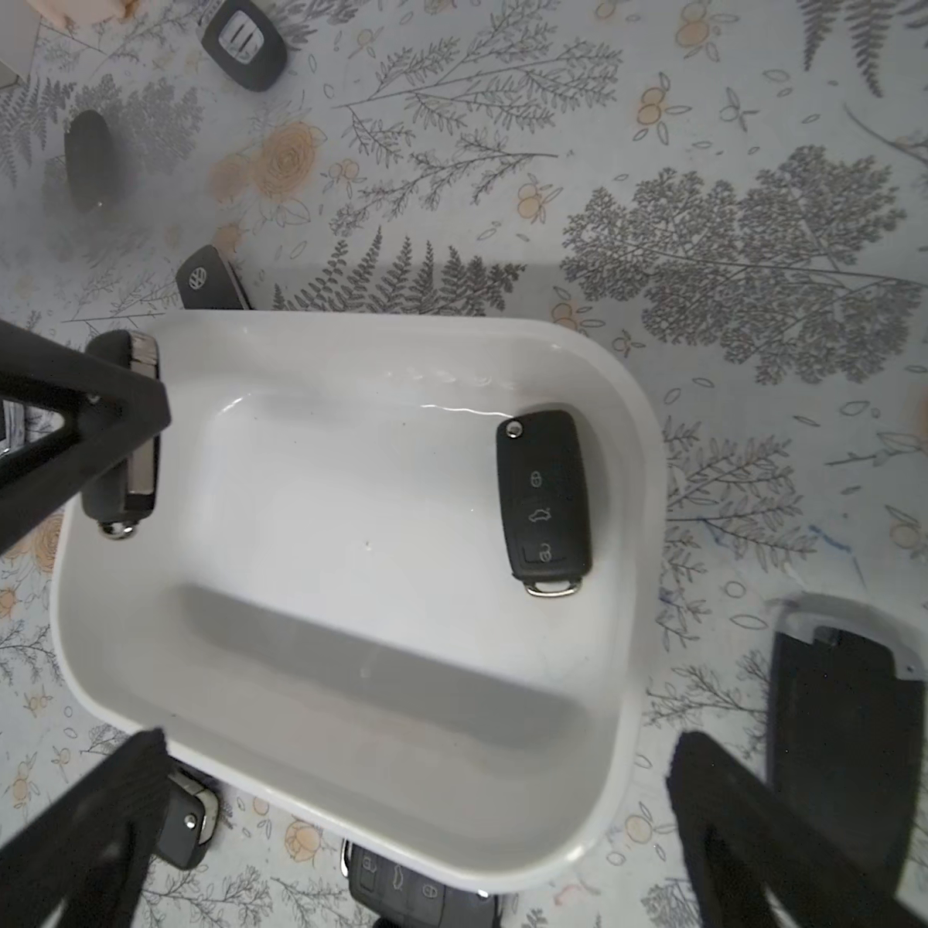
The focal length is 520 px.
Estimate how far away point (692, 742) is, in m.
0.090
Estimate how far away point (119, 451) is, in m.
0.173
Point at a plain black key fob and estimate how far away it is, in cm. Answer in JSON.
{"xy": [242, 40], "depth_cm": 31.3}
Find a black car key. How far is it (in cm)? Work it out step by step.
Position in the image: (541, 469)
Edges: (501, 509), (587, 499)
Size in the image = √((587 − 501)² + (509 − 499)²) = 87 px
Actual size ≈ 3.3 cm
Distance from the camera = focal length × actual size ÷ size in the image = 520 × 3.3 ÷ 87 = 19.7 cm
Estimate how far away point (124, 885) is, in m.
0.083
